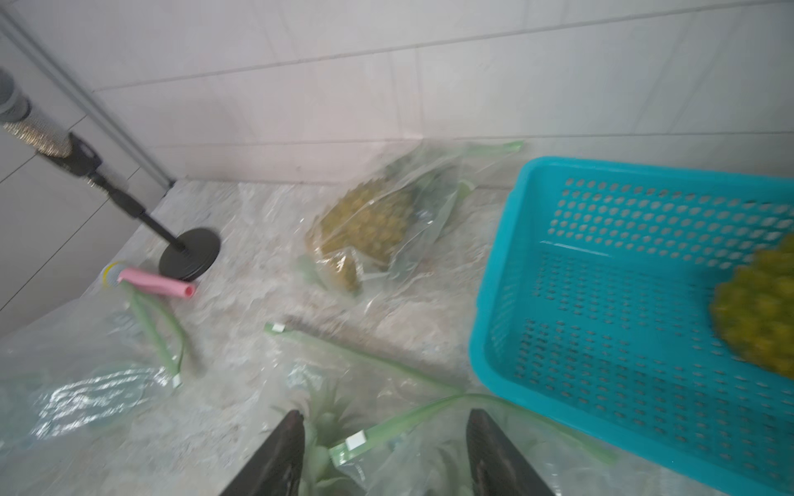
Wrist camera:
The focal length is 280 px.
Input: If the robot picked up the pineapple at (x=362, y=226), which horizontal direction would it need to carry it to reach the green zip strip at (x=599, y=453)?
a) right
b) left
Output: a)
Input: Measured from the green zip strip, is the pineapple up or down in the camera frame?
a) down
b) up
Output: b)
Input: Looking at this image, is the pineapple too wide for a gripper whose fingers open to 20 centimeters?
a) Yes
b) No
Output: b)
